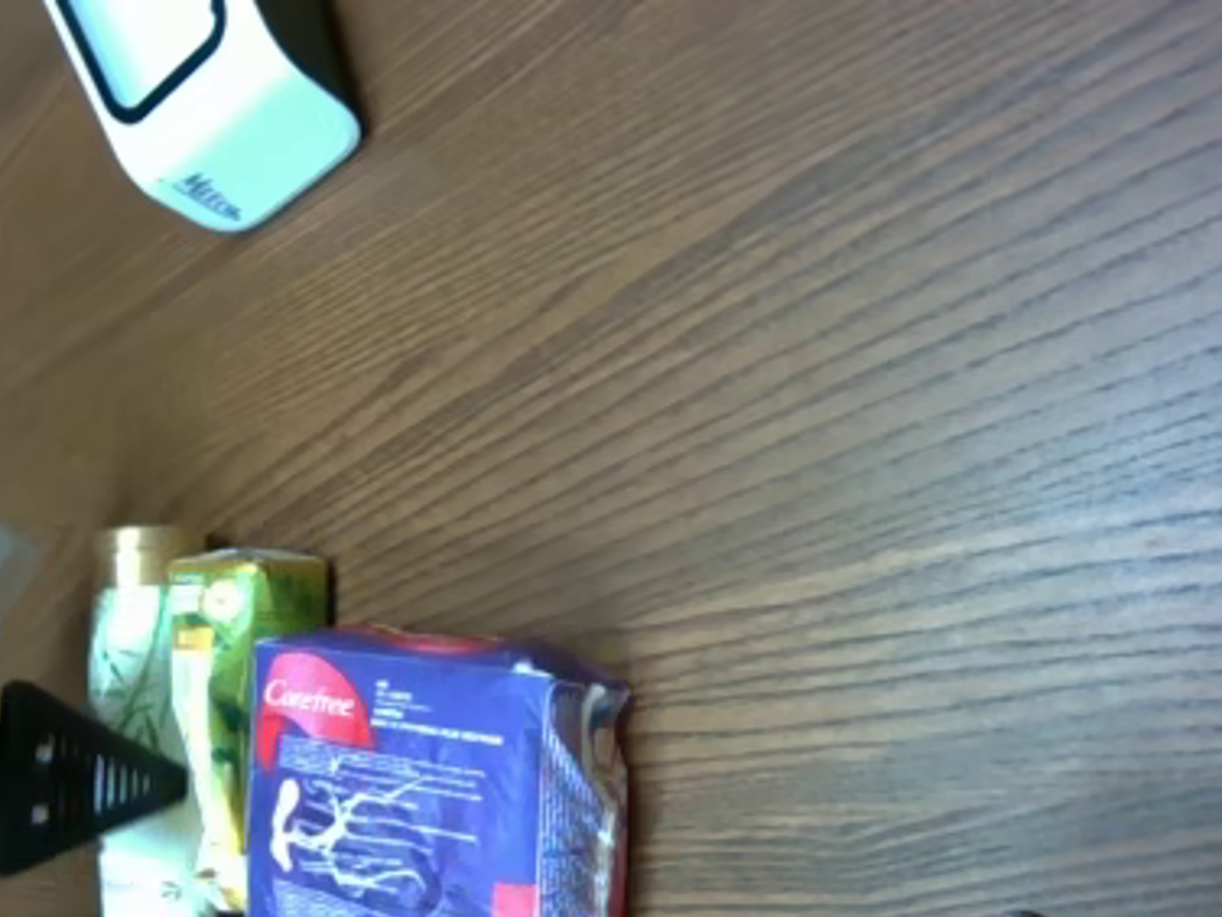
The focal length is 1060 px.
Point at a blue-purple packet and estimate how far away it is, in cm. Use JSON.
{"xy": [440, 795], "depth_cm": 31.4}
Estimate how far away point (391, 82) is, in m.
0.42
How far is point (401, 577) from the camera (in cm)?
40.5
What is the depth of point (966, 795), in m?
0.28
